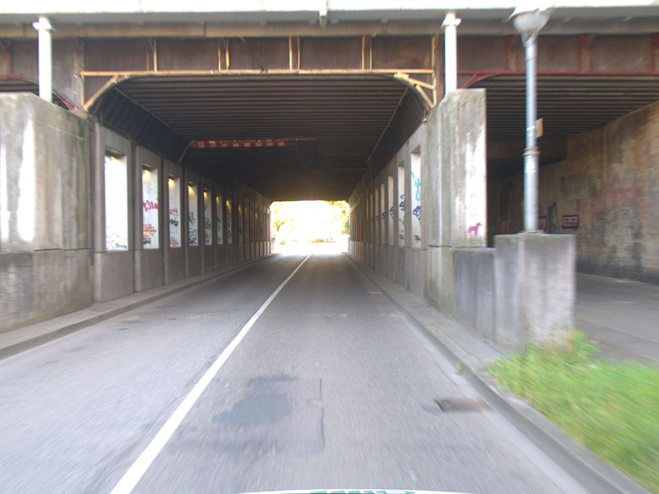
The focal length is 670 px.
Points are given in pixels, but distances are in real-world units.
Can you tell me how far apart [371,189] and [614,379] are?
26551 mm

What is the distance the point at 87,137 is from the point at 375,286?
10020mm

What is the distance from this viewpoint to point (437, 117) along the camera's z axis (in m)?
13.0

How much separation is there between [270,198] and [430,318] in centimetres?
4388

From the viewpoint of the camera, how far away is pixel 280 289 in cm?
1923

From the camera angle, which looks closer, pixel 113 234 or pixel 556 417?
pixel 556 417

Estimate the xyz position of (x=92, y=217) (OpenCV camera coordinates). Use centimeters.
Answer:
(-517, -62, 1451)

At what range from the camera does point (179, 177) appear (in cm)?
2306

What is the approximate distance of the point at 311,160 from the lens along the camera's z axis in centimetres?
2799

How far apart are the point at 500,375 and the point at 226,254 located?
90.2 ft

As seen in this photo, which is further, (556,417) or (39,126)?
(39,126)

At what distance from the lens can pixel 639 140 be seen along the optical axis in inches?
715

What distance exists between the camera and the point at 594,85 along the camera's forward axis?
15.8 metres

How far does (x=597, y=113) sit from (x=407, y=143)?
5861mm

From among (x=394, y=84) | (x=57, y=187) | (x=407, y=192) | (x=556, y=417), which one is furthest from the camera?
(x=407, y=192)

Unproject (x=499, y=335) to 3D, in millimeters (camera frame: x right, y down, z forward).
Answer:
(2196, 1093, 8611)

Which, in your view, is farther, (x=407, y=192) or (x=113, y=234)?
(x=407, y=192)

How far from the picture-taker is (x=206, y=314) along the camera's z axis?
45.1ft

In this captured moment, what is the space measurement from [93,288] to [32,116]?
419 cm

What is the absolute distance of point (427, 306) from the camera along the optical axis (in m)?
13.5

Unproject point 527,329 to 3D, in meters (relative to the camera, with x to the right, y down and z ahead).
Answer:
(2.20, 0.88, 7.40)

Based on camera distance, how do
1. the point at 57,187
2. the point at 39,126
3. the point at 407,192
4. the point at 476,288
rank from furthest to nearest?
the point at 407,192 > the point at 57,187 > the point at 39,126 > the point at 476,288

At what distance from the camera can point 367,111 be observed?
1867 cm
